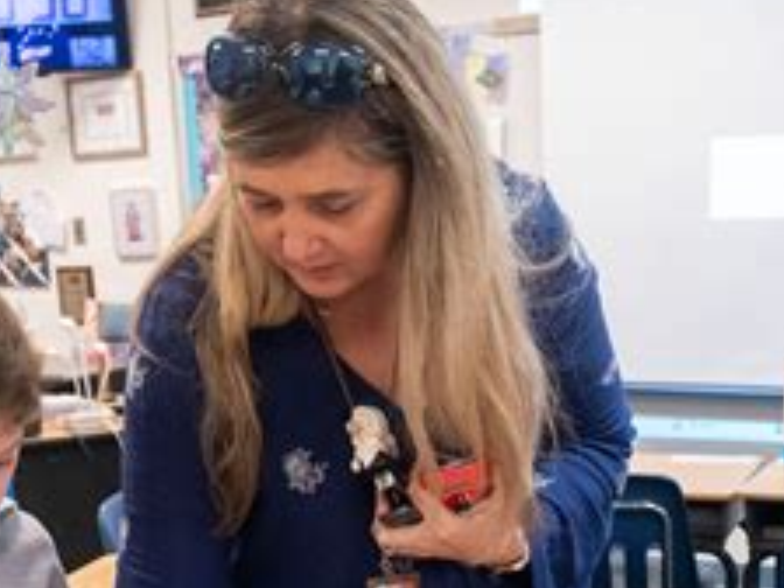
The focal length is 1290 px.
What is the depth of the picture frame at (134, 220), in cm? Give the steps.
Opposite edges: (131, 187), (138, 261)
Real size ≈ 31.2 cm
Apparent size = √((138 − 131)² + (261 − 187)²) = 74 px
Depth = focal length × real size / apparent size = 1290 × 31.2 / 74 = 543.9 cm
